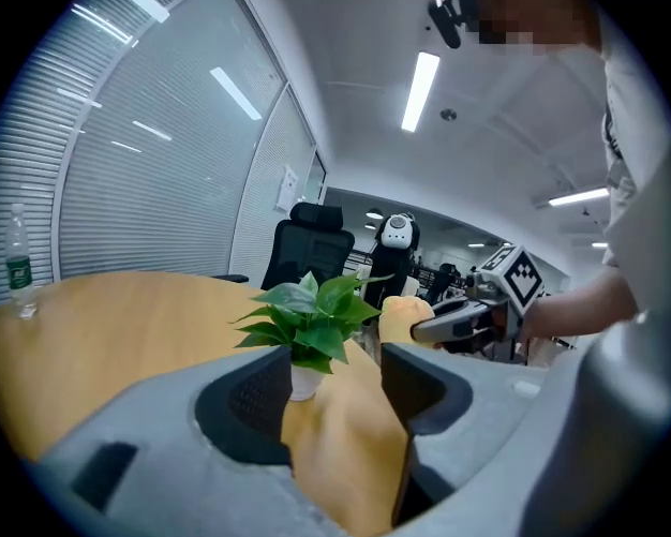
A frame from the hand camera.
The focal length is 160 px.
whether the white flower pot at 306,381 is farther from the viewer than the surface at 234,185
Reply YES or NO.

NO

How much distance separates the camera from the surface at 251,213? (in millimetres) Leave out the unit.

1316

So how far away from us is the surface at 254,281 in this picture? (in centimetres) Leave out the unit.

164.5

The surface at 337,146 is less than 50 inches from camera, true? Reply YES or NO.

NO

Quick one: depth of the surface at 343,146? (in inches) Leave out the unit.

118.3

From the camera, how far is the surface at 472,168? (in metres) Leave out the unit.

2.474

